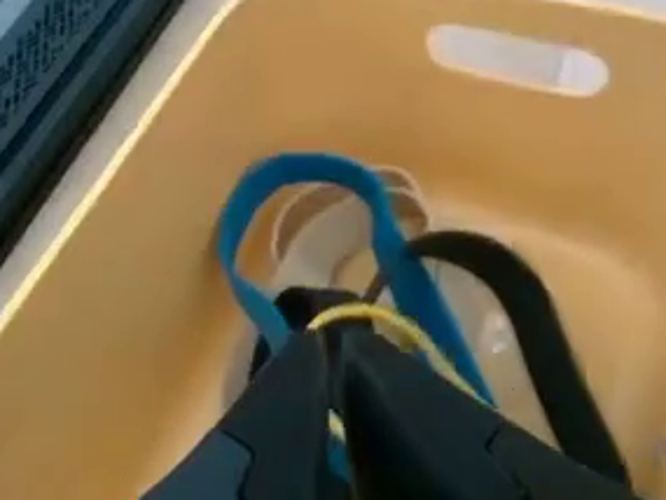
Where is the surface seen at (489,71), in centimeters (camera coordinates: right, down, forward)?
(4.3, -5.1, 21.7)

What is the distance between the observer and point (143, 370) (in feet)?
0.649

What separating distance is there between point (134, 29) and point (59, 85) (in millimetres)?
40

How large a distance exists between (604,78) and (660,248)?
0.172 feet

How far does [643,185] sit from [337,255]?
8.5cm

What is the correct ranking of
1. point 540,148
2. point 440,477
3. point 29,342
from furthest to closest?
point 540,148 > point 29,342 > point 440,477

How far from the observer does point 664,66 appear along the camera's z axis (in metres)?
0.186

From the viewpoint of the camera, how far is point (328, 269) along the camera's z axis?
222 millimetres

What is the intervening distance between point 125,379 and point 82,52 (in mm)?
152

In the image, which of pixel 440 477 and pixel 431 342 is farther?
pixel 431 342

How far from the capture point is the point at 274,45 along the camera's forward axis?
0.692 feet

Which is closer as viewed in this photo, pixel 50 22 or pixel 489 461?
pixel 489 461

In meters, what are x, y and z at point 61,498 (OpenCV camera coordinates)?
(-0.065, 0.060, 0.177)

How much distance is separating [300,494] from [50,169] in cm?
23.0

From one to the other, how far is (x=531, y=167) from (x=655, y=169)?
0.034 m

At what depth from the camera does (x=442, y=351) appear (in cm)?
19.6

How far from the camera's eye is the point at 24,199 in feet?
0.838

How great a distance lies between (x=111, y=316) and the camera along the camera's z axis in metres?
0.180

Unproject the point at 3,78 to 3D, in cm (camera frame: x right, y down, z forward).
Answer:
(-31.6, -16.5, 69.2)

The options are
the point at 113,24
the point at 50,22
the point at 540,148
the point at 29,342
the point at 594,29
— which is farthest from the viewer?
the point at 50,22

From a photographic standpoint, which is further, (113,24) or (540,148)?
(113,24)

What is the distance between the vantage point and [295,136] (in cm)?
23.2

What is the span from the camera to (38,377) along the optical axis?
0.161 meters
